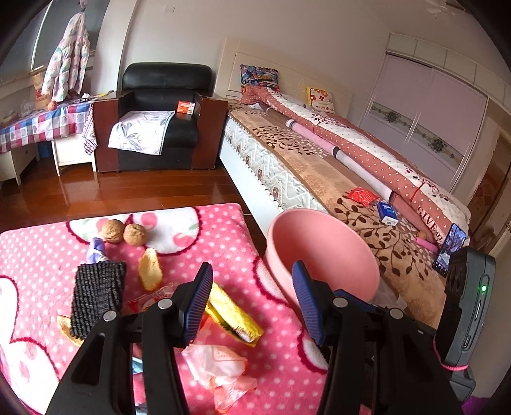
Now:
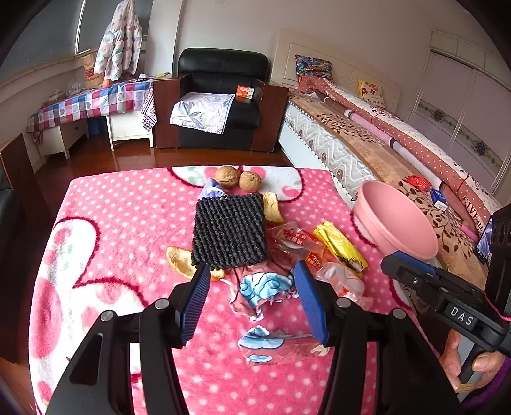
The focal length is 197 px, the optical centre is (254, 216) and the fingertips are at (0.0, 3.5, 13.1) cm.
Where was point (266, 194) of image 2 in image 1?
[148, 250]
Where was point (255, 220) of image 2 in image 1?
[114, 292]
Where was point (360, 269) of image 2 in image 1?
[249, 340]
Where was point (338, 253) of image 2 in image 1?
[222, 321]
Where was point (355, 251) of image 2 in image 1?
[243, 318]
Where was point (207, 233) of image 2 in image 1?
[80, 305]
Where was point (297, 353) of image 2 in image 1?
out of view
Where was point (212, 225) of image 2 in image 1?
[84, 297]
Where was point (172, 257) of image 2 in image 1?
[62, 324]
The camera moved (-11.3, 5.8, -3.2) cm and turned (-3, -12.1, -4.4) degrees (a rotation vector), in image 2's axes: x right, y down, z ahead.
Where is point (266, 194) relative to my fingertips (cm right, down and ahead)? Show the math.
Same point in image 1: (148, 250)
Lens distortion: too large to triangulate
Estimated depth ≈ 29.5 cm
Right of the camera = (x - centre x) × depth / focal length = (266 - 254) × 29.5 / 197 = 1.8 cm
Down from the camera = (y - centre y) × depth / focal length = (194 - 216) × 29.5 / 197 = -3.3 cm
Offset = (right, down, depth) - fingertips = (1.8, -3.3, 29.5) - (0.0, 3.5, 13.1) = (1.8, -6.8, 16.4) cm
Would closing now pinch that exact spot? no
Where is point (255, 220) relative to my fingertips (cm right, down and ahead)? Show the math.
Same point in image 1: (114, 292)
Lens distortion: too large to triangulate
Estimated depth ≈ 20.5 cm
Right of the camera ≈ 0.2 cm
Down from the camera ≈ 0.3 cm
Offset = (right, down, depth) - fingertips = (0.2, 0.3, 20.5) - (0.0, 3.5, 13.1) = (0.2, -3.2, 7.4) cm
Would closing now pinch that exact spot? no
